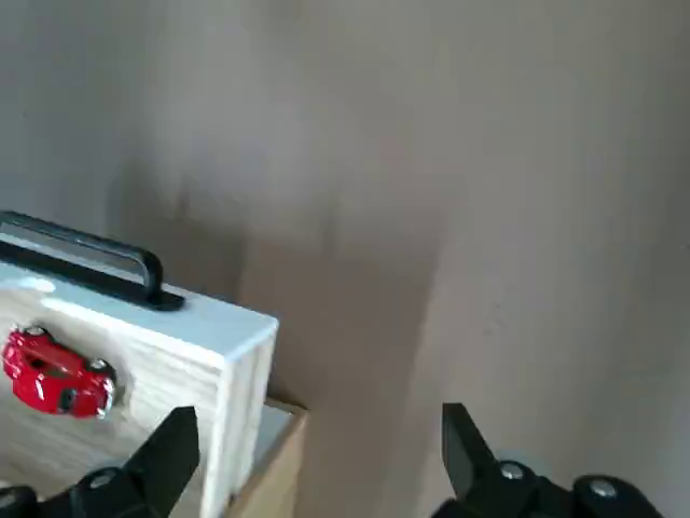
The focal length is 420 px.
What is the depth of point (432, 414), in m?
0.42
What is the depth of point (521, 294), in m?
0.37
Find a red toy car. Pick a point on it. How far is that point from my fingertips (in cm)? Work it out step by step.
Where the fingertips would meet: at (323, 407), depth ≈ 15.6 cm
Red toy car: at (56, 380), depth ≈ 29.8 cm
Forward = object depth - fingertip depth = 29.8 - 15.6 = 14.2 cm
Right of the fingertips ≈ -20.0 cm
Down from the fingertips ≈ 3.2 cm
Total distance = √(forward² + right² + down²) = √(14.2² + (-20.0)² + 3.2²) = 24.7 cm
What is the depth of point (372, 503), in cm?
45.8
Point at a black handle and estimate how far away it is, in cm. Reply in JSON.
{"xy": [147, 294], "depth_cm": 29.4}
